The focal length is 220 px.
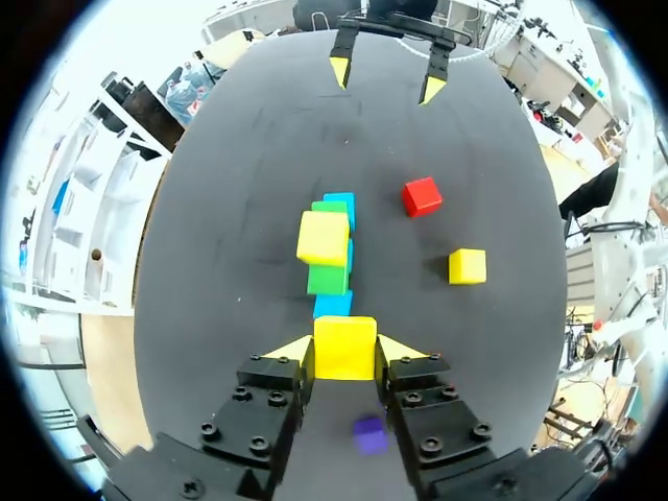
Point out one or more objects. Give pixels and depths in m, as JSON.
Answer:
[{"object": "held yellow cube", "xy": [346, 346], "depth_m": 0.098}]

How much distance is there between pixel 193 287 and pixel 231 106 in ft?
1.077

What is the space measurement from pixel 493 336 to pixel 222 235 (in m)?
0.349

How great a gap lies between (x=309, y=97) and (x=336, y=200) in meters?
0.223

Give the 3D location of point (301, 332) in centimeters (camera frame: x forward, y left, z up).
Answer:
(21.7, 4.5, -8.0)

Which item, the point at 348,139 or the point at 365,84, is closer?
the point at 348,139

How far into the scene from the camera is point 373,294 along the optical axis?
0.220m

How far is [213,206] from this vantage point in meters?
0.257

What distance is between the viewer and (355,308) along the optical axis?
0.218 m

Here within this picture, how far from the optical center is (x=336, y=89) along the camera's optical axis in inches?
11.35

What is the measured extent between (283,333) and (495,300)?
24.2 centimetres

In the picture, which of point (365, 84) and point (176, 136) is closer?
point (365, 84)

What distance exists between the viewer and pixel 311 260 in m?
0.150

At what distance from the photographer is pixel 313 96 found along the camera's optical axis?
0.288 metres

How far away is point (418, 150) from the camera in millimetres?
252

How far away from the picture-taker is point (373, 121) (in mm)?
267

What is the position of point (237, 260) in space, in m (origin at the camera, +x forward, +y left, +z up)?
(0.238, 0.125, -0.006)

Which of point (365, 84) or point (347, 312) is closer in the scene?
point (347, 312)
